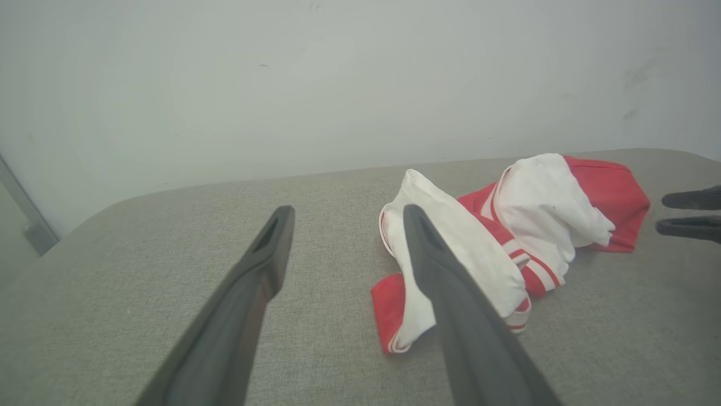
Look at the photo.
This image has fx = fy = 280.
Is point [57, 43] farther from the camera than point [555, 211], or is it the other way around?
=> Probably point [57, 43].
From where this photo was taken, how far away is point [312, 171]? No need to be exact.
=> That's 0.62 meters.
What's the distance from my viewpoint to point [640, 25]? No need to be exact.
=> It's about 0.54 meters away.
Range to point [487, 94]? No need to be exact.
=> Roughly 0.58 meters from the viewpoint.
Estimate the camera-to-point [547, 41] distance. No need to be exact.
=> That's 0.54 meters.
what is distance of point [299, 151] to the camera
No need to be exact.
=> About 0.60 meters.
